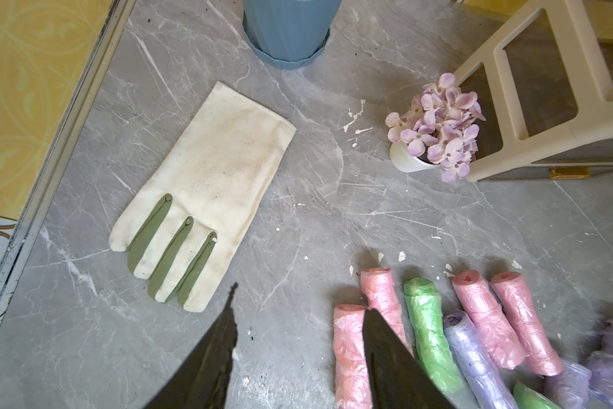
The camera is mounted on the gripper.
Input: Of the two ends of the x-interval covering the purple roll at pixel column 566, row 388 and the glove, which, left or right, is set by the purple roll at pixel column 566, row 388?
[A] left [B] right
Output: [B] right
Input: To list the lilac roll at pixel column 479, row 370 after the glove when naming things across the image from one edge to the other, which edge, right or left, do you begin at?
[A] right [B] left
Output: [B] left
